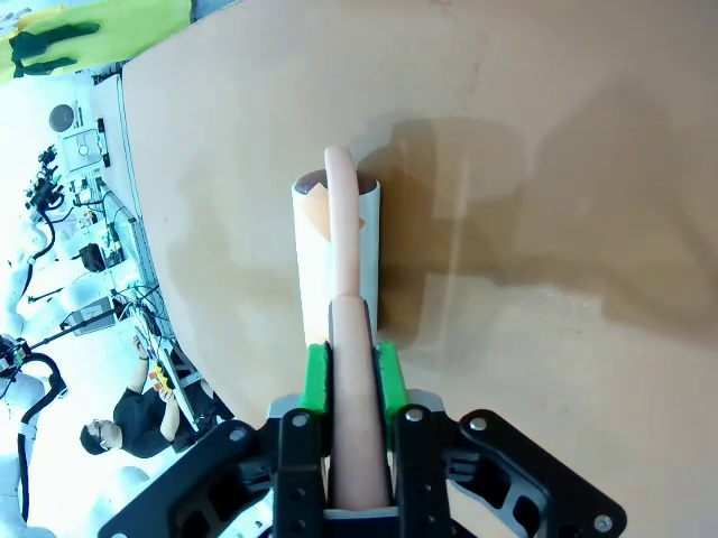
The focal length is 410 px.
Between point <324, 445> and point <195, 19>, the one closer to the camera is point <324, 445>.
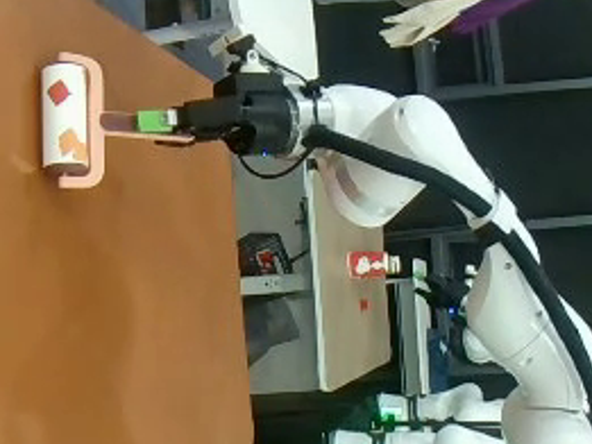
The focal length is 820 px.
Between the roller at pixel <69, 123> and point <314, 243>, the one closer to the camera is the roller at pixel <69, 123>.
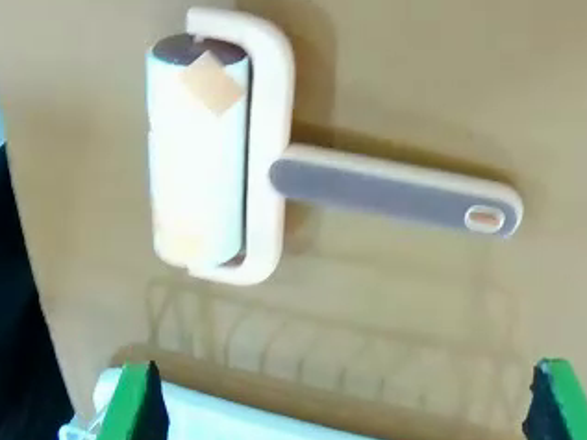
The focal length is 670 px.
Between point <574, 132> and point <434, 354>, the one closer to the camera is point <574, 132>.
